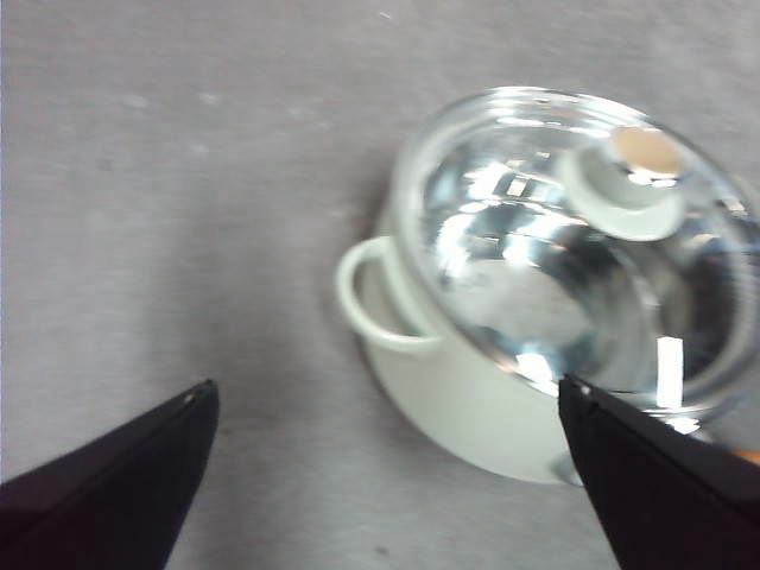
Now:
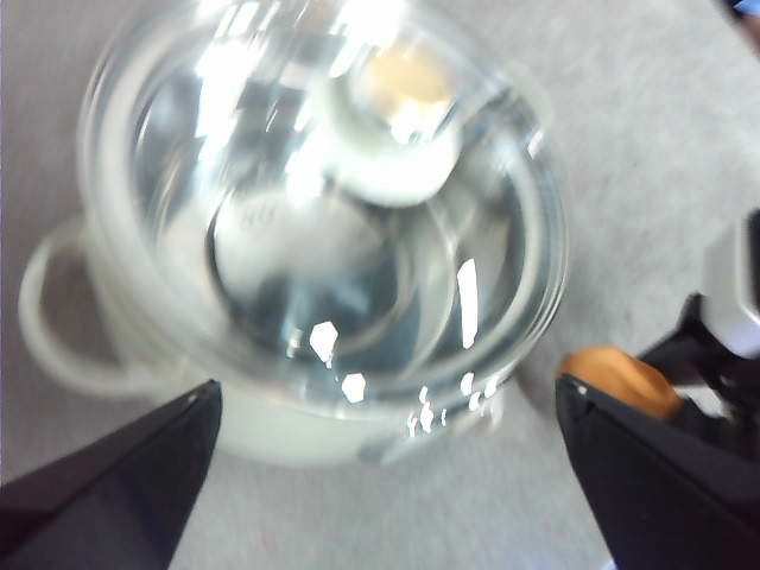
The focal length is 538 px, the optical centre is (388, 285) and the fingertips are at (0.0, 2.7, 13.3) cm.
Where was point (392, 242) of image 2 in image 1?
[594, 311]
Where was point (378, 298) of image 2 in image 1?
[576, 355]
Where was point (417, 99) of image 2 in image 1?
[655, 162]
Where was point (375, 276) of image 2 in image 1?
[575, 336]
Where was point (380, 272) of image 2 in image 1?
[580, 334]
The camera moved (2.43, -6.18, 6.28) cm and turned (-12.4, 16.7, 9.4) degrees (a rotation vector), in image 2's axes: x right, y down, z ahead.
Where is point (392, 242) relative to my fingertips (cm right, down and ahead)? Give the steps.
In image 1: (594, 311)
Lens distortion: small
Without the rotation = (594, 311) rotated by (12.4, -16.7, -9.4) degrees = (422, 175)
Shift in y = 175 - 242 = -67 px
Pixels from centre = 175 - 285 = -110 px
Depth = (focal length · move down - pixels from centre · move ahead) / shift = (538 · (-6.18) - (-110) · 6.28) / (-67) = (-3324.84 - (-690.8)) / (-67) = -2634.04 / (-67) = 39.3 cm
Right of the camera = (x - centre x) · depth / focal length = (392 - 388) · 39.3 / 538 = 0.3 cm
Down from the camera = (y - centre y) · depth / focal length = (242 - 285) · 39.3 / 538 = -3.1 cm
Offset = (right, down, depth) - fingertips = (0.3, -3.1, 39.3) - (0.0, 2.7, 13.3) = (0.3, -5.8, 26.0) cm
Would closing now pinch that exact spot? no
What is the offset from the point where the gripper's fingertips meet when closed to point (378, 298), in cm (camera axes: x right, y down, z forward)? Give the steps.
In image 1: (576, 355)
Lens distortion: small
Without the rotation = (576, 355) rotated by (12.4, -16.7, -9.4) degrees = (411, 220)
Shift in y = 220 - 298 = -78 px
Pixels from centre = 220 - 285 = -65 px
Depth = (focal length · move down - pixels from centre · move ahead) / shift = (538 · (-6.18) - (-65) · 6.28) / (-78) = (-3324.84 - (-408.2)) / (-78) = -2916.64 / (-78) = 37.4 cm
Right of the camera = (x - centre x) · depth / focal length = (378 - 388) · 37.4 / 538 = -0.7 cm
Down from the camera = (y - centre y) · depth / focal length = (298 - 285) · 37.4 / 538 = 0.9 cm
Offset = (right, down, depth) - fingertips = (-0.7, 0.9, 37.4) - (0.0, 2.7, 13.3) = (-0.7, -1.8, 24.1) cm
Would closing now pinch that exact spot? no
